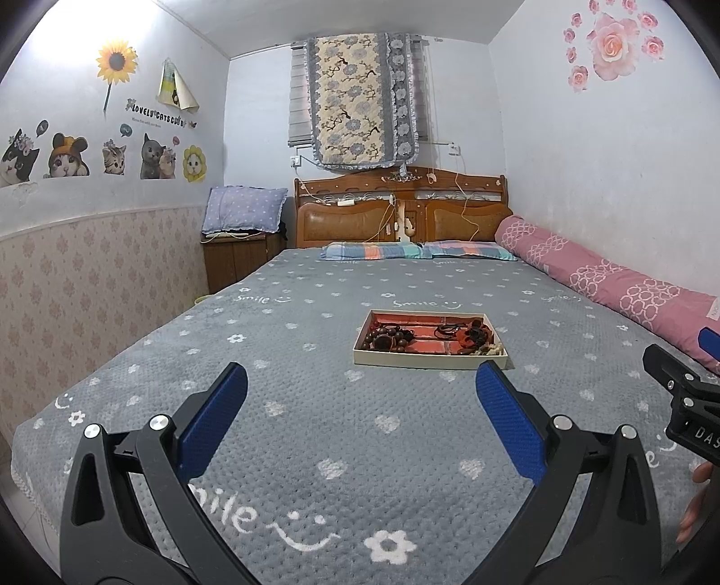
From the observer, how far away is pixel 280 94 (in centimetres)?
201.4

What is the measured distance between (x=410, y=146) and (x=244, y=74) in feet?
5.971

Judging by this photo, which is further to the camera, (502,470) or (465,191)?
(465,191)

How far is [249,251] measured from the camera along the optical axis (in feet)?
6.424

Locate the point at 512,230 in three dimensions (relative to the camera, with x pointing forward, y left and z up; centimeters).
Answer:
(175.7, -109.8, 40.8)

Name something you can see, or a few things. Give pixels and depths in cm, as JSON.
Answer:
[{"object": "tray", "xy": [430, 362], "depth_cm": 54.5}, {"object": "blanket", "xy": [360, 450], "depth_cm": 34.8}]

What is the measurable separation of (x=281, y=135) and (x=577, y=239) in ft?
7.837

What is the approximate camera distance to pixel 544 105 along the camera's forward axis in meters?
1.266

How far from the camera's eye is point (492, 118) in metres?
1.942

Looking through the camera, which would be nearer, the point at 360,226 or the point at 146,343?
the point at 146,343

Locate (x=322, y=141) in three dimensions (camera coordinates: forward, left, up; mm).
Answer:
(2018, 298, 1177)

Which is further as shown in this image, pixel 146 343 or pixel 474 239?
pixel 474 239

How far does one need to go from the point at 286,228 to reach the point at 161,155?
1206 millimetres

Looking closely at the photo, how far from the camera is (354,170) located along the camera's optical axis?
7.034ft

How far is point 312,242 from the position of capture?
213.8 cm

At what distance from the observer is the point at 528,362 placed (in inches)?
20.97

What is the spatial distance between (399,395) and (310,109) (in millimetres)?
2292

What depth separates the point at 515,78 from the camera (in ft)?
4.910
